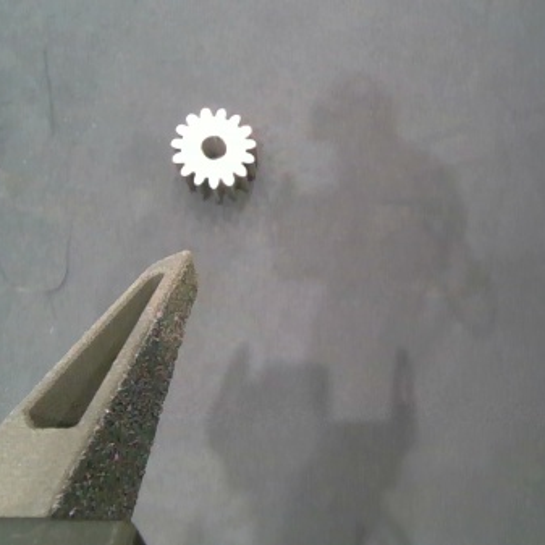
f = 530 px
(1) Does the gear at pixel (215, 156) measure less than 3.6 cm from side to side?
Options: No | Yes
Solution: No
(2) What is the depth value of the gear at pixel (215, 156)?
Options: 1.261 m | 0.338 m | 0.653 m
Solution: 0.338 m
